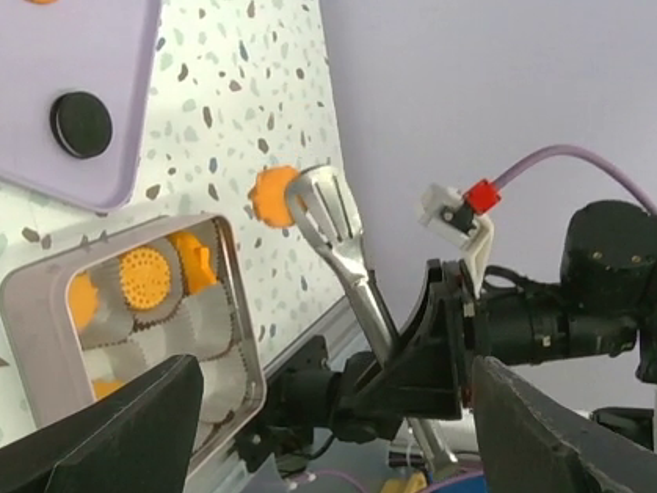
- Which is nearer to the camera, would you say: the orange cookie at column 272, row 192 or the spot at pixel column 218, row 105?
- the orange cookie at column 272, row 192
